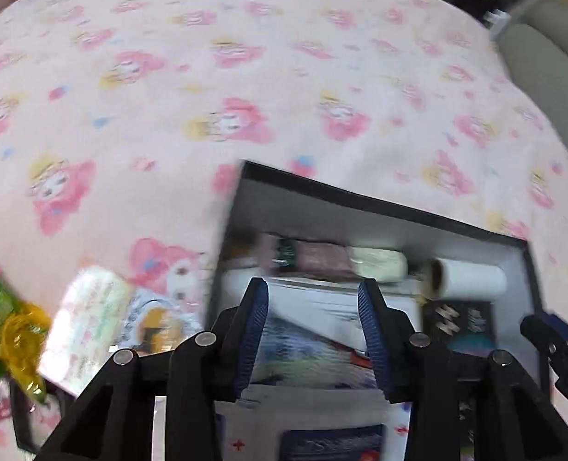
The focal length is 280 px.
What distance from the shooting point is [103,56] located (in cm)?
25.3

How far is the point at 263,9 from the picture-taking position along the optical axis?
0.347m

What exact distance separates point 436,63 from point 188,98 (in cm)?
45.3

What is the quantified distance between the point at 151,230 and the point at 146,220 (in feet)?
0.033

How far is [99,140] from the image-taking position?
0.218m

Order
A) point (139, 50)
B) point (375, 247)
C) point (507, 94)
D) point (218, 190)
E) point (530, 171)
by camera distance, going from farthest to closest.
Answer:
point (507, 94)
point (530, 171)
point (139, 50)
point (218, 190)
point (375, 247)

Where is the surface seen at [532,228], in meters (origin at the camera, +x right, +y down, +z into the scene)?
(0.344, 0.003, 0.282)

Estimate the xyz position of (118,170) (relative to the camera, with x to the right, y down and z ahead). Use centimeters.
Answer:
(-14.7, -5.0, 21.4)

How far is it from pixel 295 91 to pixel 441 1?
686mm

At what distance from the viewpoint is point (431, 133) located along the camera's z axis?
1.094ft

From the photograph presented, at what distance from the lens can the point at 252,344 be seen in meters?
0.092

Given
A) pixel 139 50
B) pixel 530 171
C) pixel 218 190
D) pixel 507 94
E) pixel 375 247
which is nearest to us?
pixel 375 247

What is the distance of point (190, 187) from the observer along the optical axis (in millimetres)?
226

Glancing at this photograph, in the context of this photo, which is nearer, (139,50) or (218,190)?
(218,190)

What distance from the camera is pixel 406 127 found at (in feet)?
1.062

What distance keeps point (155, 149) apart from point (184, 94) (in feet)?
0.248

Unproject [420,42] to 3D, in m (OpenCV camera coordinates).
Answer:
(0.271, -0.382, 0.432)

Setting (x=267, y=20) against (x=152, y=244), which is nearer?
(x=152, y=244)

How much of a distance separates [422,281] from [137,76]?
0.355 meters

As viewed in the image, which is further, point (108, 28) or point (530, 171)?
point (530, 171)

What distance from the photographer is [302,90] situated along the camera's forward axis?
30.0cm

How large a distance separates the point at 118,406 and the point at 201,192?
0.625ft

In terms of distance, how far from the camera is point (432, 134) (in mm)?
335
